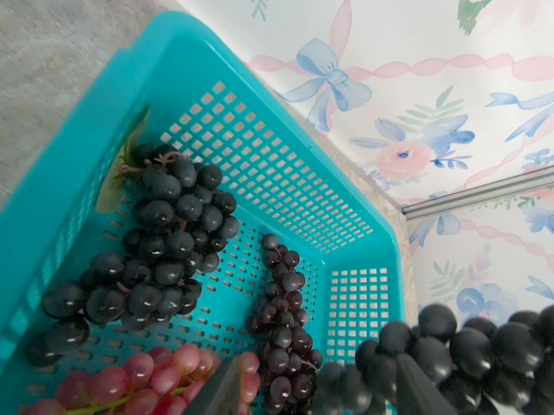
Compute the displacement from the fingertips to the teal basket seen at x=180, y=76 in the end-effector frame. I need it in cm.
Left: 9.8 centimetres / up: 7.1 centimetres / forward: 15.7 centimetres
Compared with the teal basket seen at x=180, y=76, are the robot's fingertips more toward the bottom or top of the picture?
Bottom
